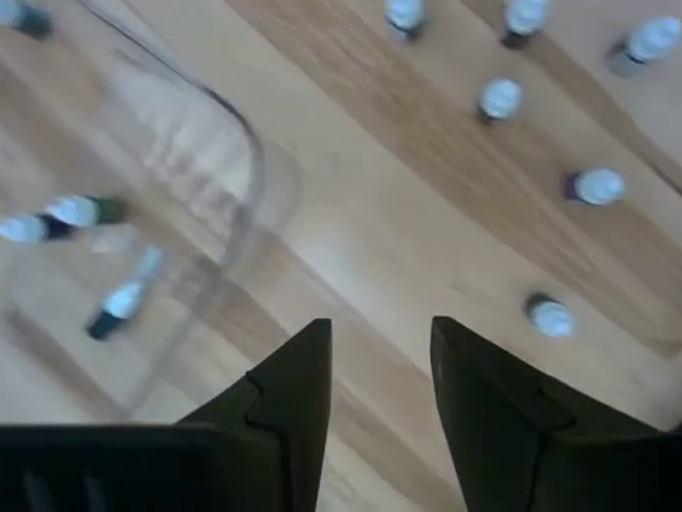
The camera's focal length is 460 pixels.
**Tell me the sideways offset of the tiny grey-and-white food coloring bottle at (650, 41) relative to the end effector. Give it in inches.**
5.6 inches right, approximately.

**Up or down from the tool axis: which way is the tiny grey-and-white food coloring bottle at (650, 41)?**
Move up.

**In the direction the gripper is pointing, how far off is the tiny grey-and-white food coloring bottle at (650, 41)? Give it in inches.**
6.1 inches from the fingertips.

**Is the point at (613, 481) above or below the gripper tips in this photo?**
The point at (613, 481) appears below the gripper tips in the photo.

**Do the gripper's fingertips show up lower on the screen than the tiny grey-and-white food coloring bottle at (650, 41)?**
Yes.

